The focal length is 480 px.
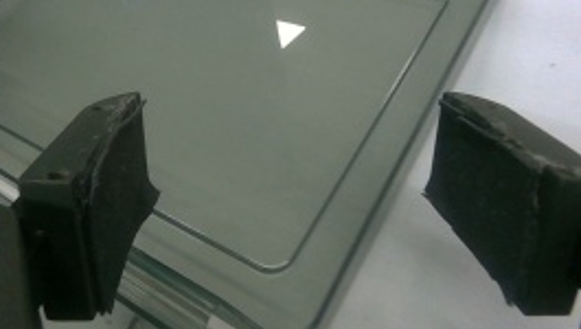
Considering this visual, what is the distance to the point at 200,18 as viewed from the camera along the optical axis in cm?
17.9

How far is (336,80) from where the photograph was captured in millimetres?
153

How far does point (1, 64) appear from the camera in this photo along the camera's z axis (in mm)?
191

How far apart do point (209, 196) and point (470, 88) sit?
0.083 metres

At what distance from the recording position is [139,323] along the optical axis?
5.02 inches

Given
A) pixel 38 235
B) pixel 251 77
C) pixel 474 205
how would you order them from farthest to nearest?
pixel 251 77 → pixel 474 205 → pixel 38 235

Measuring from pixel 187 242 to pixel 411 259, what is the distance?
0.200 feet

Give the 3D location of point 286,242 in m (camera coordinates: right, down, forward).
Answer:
(-0.001, 0.021, 0.132)

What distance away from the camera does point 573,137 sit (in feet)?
0.425

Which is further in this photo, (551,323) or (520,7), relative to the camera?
(520,7)

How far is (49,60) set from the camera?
186mm

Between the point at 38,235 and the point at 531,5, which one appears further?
the point at 531,5

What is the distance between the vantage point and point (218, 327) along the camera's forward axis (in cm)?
12.4

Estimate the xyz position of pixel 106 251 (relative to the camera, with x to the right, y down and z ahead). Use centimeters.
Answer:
(-2.9, 1.4, 7.4)

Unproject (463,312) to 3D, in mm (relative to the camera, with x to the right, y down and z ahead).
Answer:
(40, 34, 116)

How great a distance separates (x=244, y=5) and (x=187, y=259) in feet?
0.321

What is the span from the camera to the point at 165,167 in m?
0.149

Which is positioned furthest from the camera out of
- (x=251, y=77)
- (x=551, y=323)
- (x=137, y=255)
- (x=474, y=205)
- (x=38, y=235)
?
(x=251, y=77)

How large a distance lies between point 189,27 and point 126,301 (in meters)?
0.102

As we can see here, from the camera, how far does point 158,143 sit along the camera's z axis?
15.4cm

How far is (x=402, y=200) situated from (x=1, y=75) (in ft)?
0.549

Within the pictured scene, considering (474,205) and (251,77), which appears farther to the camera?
(251,77)

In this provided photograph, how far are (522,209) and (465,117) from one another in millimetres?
21
